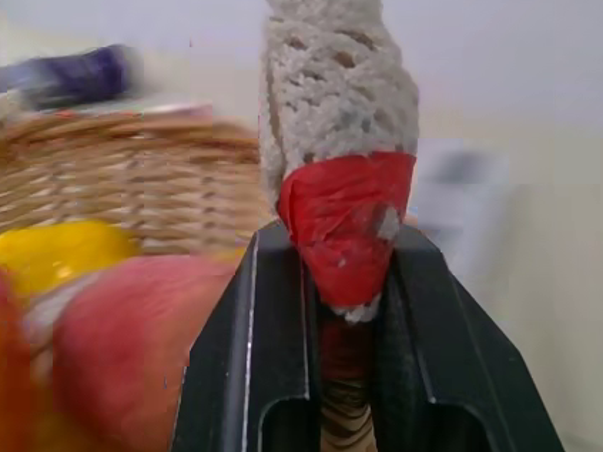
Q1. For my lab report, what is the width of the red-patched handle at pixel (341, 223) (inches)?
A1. 0.5 in

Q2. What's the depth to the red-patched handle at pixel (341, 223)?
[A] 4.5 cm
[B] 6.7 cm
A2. B

